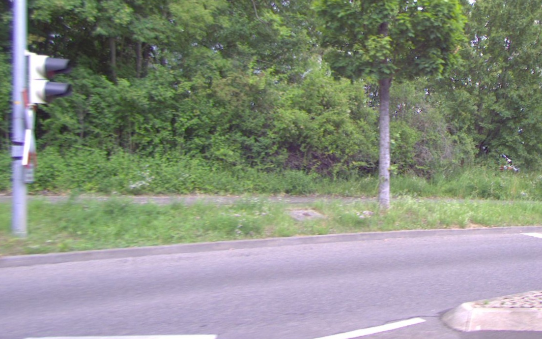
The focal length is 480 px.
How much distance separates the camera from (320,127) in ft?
53.7

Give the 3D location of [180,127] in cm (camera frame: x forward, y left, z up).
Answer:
(1503, 262, 121)

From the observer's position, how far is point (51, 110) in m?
13.7

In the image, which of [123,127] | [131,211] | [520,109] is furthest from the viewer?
[520,109]

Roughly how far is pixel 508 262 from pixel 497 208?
17.9ft

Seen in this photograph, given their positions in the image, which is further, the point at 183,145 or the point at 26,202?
the point at 183,145

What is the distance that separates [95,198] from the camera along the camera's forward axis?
9905 mm

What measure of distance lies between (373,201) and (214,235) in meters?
4.64

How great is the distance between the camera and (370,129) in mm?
17070

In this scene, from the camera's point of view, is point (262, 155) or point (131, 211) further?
point (262, 155)

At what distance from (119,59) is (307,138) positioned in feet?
20.4

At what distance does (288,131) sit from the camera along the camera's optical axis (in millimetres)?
15941

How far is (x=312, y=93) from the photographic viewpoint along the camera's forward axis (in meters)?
16.5

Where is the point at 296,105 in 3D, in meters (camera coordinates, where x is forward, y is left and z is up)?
(15.90, -0.86, 2.02)

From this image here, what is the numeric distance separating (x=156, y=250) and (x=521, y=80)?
18437mm

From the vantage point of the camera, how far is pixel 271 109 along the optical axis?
15779 mm

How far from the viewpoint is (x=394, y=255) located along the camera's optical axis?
300 inches

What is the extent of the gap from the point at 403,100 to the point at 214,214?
37.0ft

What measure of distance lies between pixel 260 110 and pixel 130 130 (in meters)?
3.91

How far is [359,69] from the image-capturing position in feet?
35.0

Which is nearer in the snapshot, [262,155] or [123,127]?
[123,127]

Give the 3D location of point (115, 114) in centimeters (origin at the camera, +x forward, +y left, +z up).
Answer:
(1467, 432, 150)

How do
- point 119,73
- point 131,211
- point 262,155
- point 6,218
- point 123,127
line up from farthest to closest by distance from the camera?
point 262,155
point 123,127
point 119,73
point 131,211
point 6,218
